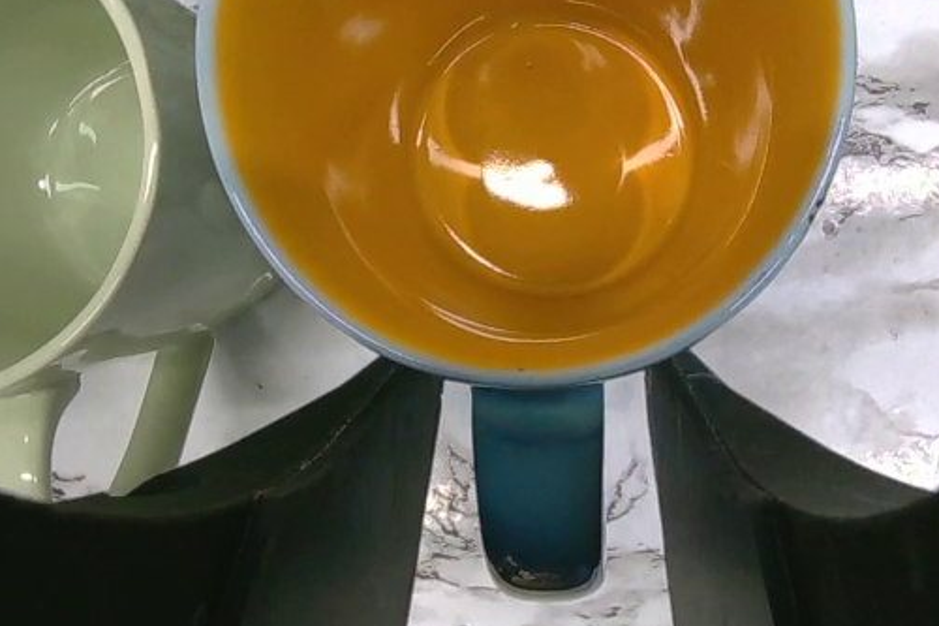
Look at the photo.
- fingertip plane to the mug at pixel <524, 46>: 33 millimeters.
